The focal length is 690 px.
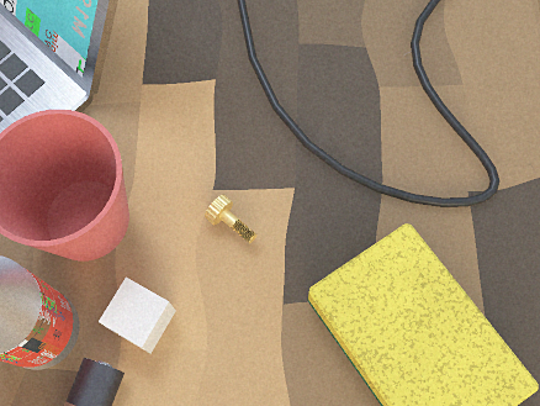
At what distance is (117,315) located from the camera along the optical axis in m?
0.401

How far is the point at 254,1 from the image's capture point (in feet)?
1.657

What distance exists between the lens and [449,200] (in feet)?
1.468

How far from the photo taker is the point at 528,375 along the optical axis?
0.392 meters

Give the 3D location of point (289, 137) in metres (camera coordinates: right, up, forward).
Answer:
(0.013, 0.044, 0.469)

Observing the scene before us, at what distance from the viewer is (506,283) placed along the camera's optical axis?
0.436m

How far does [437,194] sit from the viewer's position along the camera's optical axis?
17.92 inches

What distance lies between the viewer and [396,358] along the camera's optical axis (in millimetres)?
396

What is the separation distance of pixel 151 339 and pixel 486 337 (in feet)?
0.627

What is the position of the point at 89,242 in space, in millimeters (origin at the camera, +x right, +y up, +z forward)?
(-103, -23, 389)

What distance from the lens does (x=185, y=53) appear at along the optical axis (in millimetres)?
492

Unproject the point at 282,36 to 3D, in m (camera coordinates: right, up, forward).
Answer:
(0.009, 0.120, 0.495)

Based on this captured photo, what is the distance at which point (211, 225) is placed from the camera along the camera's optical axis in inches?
17.71
